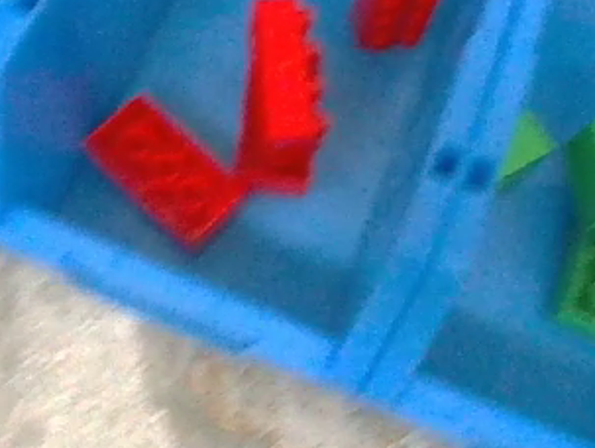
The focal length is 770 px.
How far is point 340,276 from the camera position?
1.091ft

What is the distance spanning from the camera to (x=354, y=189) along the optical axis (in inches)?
13.59

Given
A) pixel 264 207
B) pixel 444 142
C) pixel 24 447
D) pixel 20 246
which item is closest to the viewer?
pixel 444 142

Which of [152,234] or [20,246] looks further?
[152,234]

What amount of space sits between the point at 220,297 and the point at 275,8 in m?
0.119

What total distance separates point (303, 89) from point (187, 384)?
0.128 metres

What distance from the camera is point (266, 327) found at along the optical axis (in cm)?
27.0

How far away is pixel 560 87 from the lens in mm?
369

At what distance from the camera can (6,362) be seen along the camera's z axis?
313 mm

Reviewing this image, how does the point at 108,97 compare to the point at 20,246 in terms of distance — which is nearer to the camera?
the point at 20,246

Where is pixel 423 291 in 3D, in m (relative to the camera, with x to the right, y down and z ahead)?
(0.037, 0.020, 0.231)

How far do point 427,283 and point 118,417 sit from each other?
14.9 centimetres

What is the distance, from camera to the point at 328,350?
10.58 inches

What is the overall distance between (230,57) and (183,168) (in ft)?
0.235

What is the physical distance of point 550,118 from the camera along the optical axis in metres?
0.364

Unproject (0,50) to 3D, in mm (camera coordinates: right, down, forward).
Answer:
(-92, -54, 231)

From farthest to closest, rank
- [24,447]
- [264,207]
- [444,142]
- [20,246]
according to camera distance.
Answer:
1. [264,207]
2. [24,447]
3. [20,246]
4. [444,142]

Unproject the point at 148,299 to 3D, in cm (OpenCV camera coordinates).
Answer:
(-5.4, 2.7, 27.8)

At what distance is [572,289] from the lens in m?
0.320

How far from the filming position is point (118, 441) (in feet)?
1.012

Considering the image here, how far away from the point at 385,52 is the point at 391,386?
0.174 metres

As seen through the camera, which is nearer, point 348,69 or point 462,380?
point 462,380

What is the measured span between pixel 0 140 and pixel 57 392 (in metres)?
0.114
